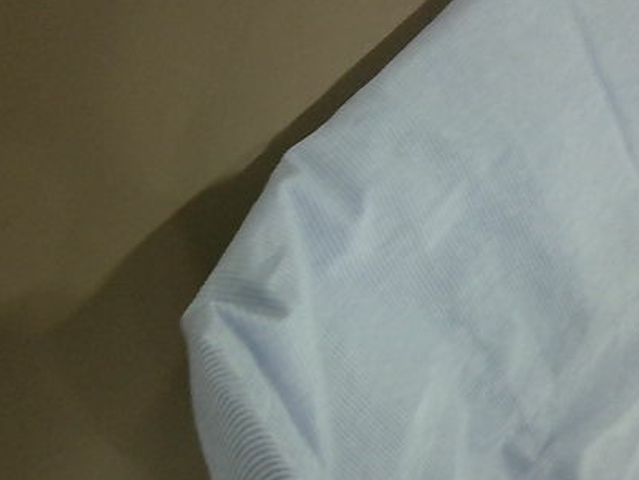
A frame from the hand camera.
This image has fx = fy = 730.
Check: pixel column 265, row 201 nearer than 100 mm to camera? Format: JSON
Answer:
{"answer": false}
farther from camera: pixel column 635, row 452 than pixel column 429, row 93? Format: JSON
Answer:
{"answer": true}
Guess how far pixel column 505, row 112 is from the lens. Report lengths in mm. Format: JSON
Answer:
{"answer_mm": 341}
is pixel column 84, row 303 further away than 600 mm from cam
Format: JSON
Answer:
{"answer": false}
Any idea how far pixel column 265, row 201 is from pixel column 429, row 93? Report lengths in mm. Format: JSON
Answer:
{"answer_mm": 94}
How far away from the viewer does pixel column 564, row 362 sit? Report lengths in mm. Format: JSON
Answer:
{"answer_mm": 373}
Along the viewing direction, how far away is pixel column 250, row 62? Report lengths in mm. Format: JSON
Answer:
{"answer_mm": 287}
